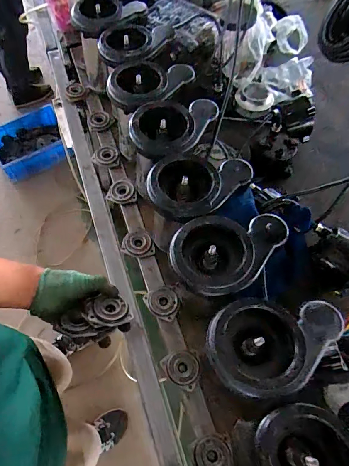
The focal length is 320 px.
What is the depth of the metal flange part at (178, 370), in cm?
55.0
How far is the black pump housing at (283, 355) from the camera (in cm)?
41.0
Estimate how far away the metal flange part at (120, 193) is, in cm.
72.0
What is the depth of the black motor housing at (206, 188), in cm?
52.1
